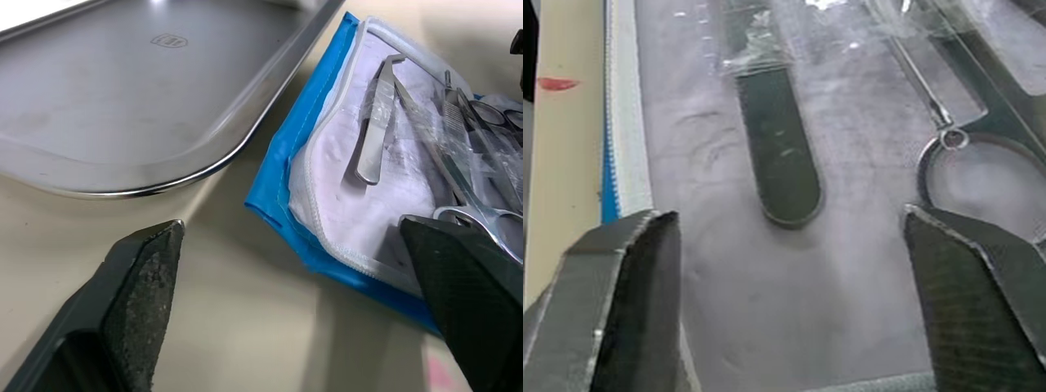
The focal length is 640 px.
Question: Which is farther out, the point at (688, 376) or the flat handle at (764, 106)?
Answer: Between the point at (688, 376) and the flat handle at (764, 106), the greater distance from the camera belongs to the flat handle at (764, 106).

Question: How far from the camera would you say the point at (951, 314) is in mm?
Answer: The camera's distance to the point at (951, 314) comes out to 80 millimeters.

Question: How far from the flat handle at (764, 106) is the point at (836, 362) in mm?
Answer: The point at (836, 362) and the flat handle at (764, 106) are 52 millimeters apart.

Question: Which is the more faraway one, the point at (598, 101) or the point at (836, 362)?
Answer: In this photo, of the point at (598, 101) and the point at (836, 362), the more distant one is the point at (598, 101).

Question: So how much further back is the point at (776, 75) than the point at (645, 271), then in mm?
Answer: With the point at (645, 271) set to zero depth, the point at (776, 75) sits at 52 millimeters.

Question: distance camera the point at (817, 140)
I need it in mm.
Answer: From the lens, the point at (817, 140) is about 121 millimeters away.

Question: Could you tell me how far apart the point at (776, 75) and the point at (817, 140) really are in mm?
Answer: The distance of the point at (776, 75) from the point at (817, 140) is about 18 millimeters.

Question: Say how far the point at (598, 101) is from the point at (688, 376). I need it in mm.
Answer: The distance of the point at (598, 101) from the point at (688, 376) is about 65 millimeters.

